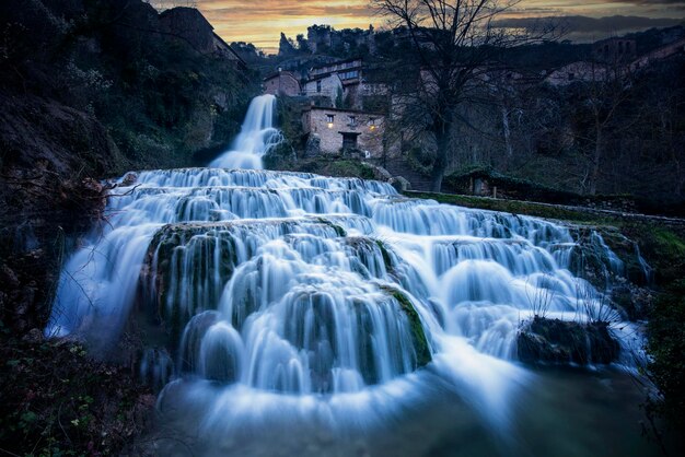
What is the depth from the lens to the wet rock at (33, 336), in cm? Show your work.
Opposite edges: (22, 338), (43, 338)
Physical size across the line of sight ≈ 29.4 cm
Size in the image = 43 - 22 = 21 px
Focal length ≈ 320 px
Distance from the camera = focal length × physical size / size in the image = 320 × 29.4 / 21 = 448.0 cm
